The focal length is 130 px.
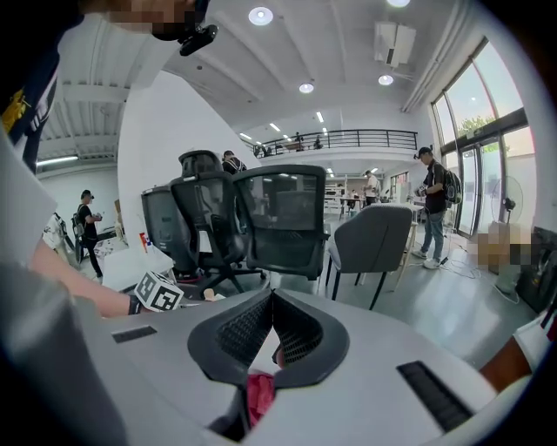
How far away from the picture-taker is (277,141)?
5.270 m

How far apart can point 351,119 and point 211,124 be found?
504.3 cm

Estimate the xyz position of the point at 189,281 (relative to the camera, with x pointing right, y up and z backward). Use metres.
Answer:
(-0.899, -0.587, -1.133)

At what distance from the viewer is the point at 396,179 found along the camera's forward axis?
434.9 cm

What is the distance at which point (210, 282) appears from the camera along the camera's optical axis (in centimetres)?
106.9

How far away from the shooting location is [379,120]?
3.578 meters

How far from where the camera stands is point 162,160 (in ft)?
4.867

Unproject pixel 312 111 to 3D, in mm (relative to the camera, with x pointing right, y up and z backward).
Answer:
(1351, 4432, -4128)

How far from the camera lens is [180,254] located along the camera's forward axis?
110.8cm

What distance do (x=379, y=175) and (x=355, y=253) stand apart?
22.396 feet

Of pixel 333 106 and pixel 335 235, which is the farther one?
pixel 333 106

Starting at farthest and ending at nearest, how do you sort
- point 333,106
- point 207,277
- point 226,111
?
point 226,111 > point 333,106 > point 207,277

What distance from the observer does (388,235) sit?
1.744 feet

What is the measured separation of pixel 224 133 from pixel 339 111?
4633 millimetres

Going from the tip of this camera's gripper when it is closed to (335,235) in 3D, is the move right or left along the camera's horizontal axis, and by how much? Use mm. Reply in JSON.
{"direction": "right", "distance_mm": 315}

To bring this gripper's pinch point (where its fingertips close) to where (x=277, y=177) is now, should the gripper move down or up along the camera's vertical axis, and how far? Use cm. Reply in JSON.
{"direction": "up", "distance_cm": 25.8}

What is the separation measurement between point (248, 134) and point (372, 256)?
269.00 inches

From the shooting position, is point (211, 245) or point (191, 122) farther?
point (191, 122)

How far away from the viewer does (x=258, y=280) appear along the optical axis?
1.275 metres

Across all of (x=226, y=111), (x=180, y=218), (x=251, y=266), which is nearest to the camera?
(x=251, y=266)

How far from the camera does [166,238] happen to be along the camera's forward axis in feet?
3.440

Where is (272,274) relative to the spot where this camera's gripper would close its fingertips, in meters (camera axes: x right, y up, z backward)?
(-0.044, -0.502, -1.281)

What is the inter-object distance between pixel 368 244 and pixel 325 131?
604.7 cm

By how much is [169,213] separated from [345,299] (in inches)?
67.88

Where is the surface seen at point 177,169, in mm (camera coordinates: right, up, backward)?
(-1625, 896, -1758)

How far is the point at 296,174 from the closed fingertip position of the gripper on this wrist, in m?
0.496
